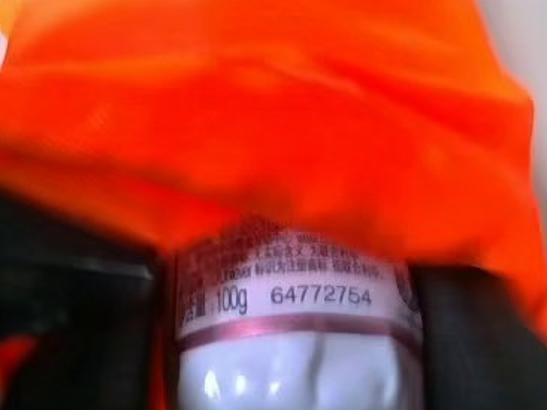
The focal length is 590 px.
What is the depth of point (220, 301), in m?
0.072
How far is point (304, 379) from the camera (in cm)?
6.5
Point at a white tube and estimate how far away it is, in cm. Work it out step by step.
Position in the image: (295, 359)
Endpoints: (166, 358), (422, 358)
Size in pixels = 422 - 166 = 256 px
Actual size ≈ 3.0 cm
Distance = focal length · actual size / size in pixels = 590 · 3.0 / 256 = 6.9 cm
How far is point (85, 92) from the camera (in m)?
0.069
